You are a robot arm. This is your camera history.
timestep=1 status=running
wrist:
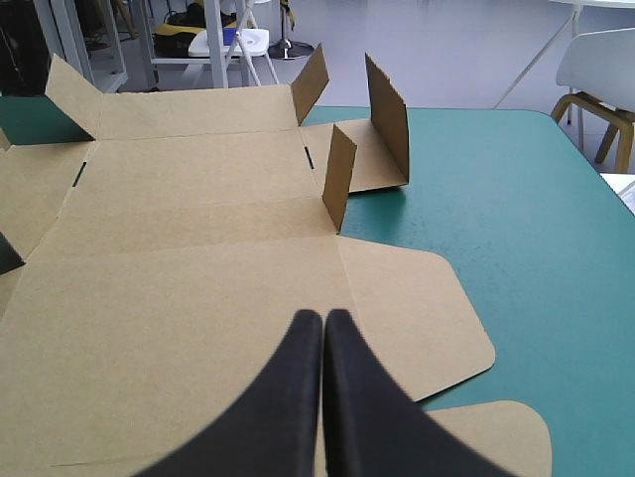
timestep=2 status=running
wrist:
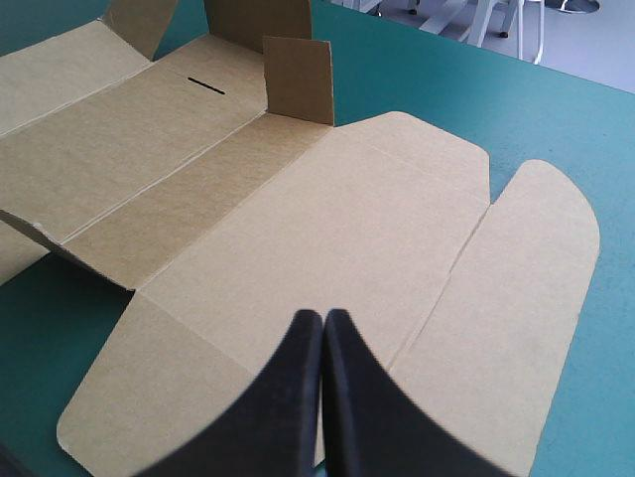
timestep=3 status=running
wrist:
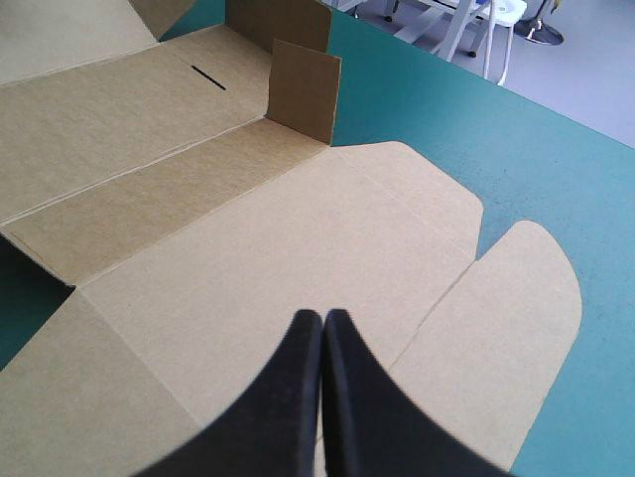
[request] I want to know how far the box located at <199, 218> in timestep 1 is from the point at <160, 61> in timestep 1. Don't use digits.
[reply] two thousand twenty-six millimetres
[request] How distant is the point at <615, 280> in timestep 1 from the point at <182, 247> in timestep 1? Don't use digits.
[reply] four hundred one millimetres
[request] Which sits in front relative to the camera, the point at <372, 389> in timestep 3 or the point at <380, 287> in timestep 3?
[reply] the point at <372, 389> in timestep 3
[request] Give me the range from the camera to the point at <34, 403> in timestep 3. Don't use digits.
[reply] two hundred eighty-six millimetres
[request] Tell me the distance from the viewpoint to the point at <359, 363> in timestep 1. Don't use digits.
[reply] ninety-two millimetres
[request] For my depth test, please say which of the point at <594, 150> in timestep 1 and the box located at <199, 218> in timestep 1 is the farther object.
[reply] the point at <594, 150> in timestep 1
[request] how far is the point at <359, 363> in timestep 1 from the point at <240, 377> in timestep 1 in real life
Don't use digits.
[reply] two hundred eighty-two millimetres
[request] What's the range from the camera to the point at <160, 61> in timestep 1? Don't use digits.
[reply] two thousand three hundred seven millimetres
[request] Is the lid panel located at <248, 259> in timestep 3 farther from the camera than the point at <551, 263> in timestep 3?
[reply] no
